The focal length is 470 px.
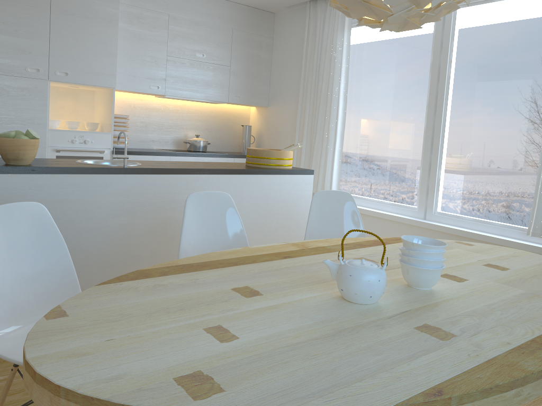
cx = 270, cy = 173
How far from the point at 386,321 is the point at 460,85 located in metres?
3.19

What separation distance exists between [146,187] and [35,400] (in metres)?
2.04

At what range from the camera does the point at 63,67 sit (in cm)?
418

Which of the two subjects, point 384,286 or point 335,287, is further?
point 335,287

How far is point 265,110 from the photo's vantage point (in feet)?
19.5

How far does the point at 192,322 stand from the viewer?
3.81 feet

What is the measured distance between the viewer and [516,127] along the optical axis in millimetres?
3585

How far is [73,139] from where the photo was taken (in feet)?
14.2

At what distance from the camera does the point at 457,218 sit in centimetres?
395

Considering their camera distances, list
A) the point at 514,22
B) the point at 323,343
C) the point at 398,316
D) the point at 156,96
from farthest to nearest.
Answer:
the point at 156,96, the point at 514,22, the point at 398,316, the point at 323,343

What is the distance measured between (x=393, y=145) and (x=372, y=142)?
252 mm

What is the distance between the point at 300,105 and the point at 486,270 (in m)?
3.67

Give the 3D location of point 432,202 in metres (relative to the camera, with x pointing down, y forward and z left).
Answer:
(0.25, 4.11, -1.42)

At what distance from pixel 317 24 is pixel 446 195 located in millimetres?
2315

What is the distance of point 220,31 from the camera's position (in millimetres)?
5343

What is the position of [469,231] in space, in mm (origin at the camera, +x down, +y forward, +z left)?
(465, 3731, -1579)

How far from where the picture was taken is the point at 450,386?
3.08 ft

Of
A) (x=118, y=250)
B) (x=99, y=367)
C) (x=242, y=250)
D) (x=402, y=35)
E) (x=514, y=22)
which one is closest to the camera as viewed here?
(x=99, y=367)

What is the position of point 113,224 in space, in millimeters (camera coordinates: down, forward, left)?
(305, 2772, 935)

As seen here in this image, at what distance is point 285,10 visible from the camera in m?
5.63

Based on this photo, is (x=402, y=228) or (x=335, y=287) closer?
(x=335, y=287)

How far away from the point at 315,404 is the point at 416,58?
12.9 feet

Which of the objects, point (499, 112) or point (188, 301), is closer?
point (188, 301)
